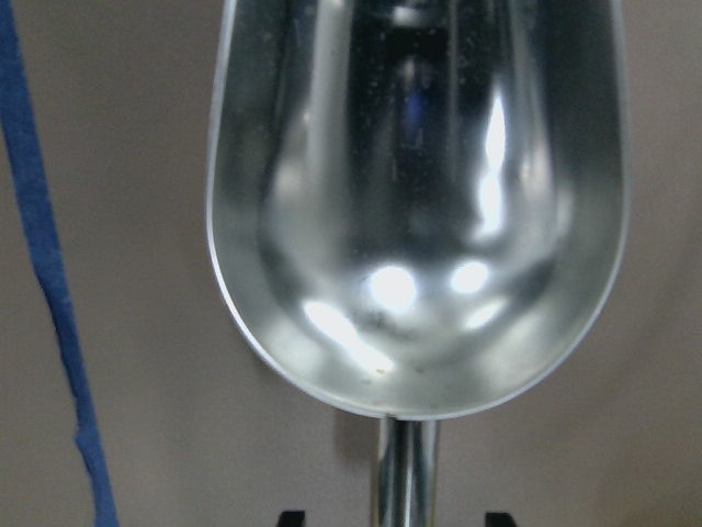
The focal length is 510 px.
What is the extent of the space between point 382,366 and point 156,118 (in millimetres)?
95

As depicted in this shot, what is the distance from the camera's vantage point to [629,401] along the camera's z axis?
195 millimetres

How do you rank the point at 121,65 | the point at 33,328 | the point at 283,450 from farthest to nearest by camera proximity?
the point at 283,450 > the point at 33,328 > the point at 121,65

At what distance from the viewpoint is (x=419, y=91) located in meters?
0.14

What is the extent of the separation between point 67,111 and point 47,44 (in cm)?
1.8

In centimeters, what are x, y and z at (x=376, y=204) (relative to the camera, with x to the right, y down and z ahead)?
(0.7, -1.6, 14.5)

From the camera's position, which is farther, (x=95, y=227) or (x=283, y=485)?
(x=283, y=485)

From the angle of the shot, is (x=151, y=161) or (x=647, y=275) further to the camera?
(x=647, y=275)

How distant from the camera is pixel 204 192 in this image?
15.5cm

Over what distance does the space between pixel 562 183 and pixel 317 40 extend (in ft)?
0.27

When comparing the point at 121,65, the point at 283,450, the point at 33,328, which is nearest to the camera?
the point at 121,65

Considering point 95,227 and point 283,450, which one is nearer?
point 95,227

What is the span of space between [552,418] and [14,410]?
0.647 ft

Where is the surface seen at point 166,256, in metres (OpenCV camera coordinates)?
(-0.059, -0.002, 0.162)

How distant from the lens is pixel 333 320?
14.0cm

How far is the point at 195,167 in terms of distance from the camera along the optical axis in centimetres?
15.2

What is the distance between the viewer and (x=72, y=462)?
0.19m

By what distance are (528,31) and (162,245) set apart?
0.410ft

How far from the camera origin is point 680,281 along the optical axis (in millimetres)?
177

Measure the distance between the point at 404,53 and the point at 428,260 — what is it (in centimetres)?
5.8

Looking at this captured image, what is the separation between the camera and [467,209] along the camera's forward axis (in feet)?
0.48

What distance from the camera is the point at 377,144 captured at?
0.473 feet

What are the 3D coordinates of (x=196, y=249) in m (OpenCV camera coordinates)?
(-0.049, -0.004, 0.161)
